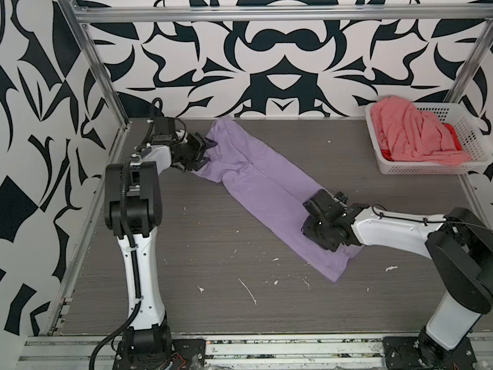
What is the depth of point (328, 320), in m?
0.806
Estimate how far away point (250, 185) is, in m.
1.044
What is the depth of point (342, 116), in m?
1.285
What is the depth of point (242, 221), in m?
0.995
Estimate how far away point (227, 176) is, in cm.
103.2
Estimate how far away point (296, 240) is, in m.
0.921
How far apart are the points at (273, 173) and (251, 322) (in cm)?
44.5
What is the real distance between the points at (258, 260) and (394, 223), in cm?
43.0
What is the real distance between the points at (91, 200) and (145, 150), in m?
0.444
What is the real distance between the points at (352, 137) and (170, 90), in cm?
65.1
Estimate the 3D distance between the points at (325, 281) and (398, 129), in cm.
56.1
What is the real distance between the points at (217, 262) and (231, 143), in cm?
40.9
